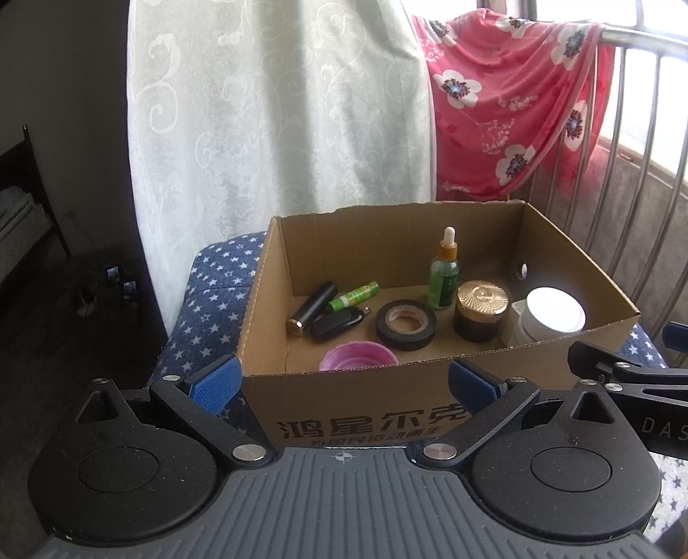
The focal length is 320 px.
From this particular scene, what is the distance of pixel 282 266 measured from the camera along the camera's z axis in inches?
13.75

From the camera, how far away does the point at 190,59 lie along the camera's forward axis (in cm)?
35.2

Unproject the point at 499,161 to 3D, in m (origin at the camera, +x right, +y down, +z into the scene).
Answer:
(0.659, -0.519, 1.197)

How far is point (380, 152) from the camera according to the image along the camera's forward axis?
1.054 meters

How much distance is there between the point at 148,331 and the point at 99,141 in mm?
1132

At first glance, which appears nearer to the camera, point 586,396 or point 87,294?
point 586,396

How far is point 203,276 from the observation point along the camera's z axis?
0.456 m

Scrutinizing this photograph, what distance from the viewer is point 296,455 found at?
0.061 meters

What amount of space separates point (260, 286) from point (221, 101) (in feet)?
1.297

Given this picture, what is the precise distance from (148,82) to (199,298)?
12.05 inches

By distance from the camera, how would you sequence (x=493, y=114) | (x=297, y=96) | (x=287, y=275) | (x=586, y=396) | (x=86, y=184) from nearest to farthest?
1. (x=586, y=396)
2. (x=287, y=275)
3. (x=297, y=96)
4. (x=493, y=114)
5. (x=86, y=184)

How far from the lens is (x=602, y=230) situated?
0.924 meters

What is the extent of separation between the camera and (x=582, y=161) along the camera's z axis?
94.9 centimetres

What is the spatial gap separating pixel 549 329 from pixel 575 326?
0.022 meters

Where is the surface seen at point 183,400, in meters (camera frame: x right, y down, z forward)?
(-0.045, 0.033, 0.078)

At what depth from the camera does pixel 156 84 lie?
308 millimetres

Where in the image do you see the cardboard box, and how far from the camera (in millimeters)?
(353, 424), 212 millimeters
